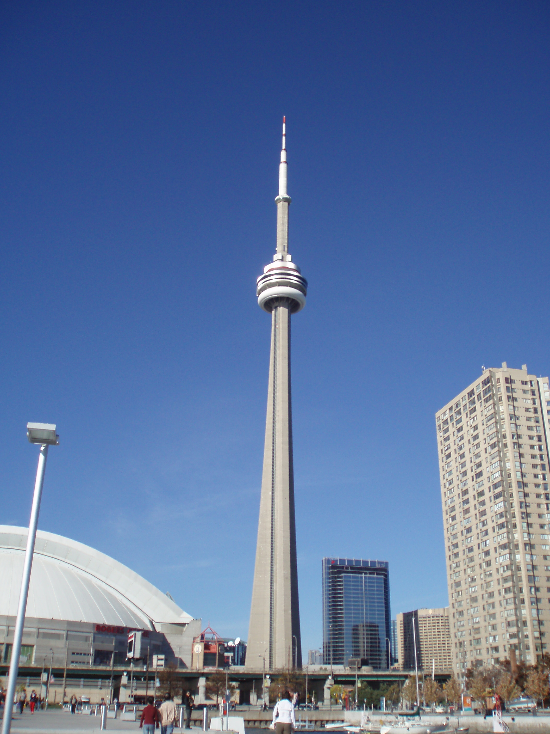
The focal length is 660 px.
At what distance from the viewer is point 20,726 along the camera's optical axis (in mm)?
25562

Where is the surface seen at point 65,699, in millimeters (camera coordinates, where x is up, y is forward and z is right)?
(-39523, 77875, -24920)

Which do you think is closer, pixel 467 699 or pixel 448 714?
pixel 448 714

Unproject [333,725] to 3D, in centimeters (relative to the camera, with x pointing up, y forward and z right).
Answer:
(-3315, 6066, 543)

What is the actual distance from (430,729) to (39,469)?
3689 centimetres

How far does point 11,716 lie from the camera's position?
16.9 m

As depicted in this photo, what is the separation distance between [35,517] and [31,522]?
0.32 metres

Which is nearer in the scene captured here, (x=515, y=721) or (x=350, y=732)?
(x=515, y=721)

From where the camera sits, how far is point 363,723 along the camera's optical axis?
181 feet

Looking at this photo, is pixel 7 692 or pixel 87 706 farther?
pixel 87 706

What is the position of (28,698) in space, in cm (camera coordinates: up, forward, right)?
(-3668, 7256, -2728)

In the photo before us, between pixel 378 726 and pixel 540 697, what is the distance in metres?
20.8

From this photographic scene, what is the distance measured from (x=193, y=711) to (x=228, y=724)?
106ft

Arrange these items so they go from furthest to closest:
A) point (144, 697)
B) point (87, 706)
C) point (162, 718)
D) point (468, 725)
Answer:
point (144, 697) > point (87, 706) > point (468, 725) > point (162, 718)

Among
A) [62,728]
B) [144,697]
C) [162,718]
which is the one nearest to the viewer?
[162,718]

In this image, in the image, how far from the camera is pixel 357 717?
6538cm

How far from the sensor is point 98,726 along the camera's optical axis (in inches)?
1152

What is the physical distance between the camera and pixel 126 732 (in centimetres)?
2500

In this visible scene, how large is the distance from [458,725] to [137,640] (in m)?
26.5

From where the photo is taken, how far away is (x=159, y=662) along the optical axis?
3319 cm

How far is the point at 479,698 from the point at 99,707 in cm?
4550

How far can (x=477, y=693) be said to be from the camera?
77.4 meters

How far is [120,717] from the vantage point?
4391 cm
